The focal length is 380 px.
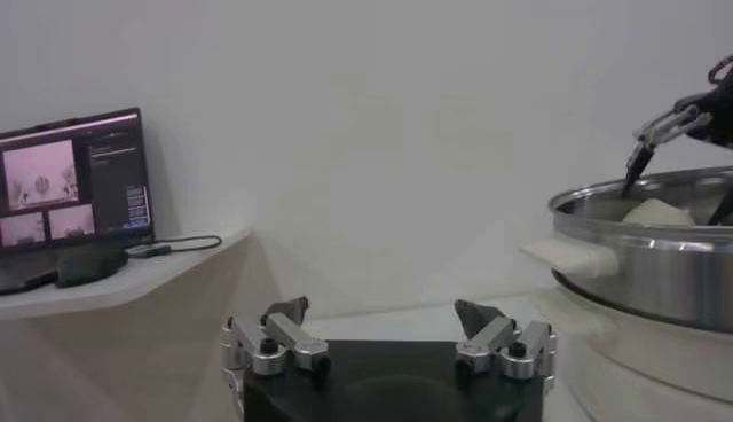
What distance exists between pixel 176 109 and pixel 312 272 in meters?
0.418

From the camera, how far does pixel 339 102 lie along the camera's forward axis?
2.303ft

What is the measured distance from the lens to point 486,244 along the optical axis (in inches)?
27.78

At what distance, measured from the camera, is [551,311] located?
36.3cm

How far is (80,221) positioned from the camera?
2.452 ft

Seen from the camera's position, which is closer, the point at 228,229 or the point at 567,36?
the point at 567,36

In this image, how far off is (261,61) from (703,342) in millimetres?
729

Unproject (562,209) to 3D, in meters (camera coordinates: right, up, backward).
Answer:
(0.231, 0.004, -0.445)

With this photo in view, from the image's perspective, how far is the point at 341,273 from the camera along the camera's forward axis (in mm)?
744

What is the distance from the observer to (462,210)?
70.2 centimetres

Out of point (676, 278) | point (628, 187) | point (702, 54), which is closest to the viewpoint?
point (676, 278)

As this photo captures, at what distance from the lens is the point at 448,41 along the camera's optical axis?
0.665 metres

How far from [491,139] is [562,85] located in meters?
0.149

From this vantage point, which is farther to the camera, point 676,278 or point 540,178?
point 540,178

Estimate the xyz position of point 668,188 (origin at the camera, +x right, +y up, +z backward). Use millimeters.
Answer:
(366, 29, -454)

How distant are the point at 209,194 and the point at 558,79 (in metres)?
0.688

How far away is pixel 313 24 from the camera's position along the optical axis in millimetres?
689
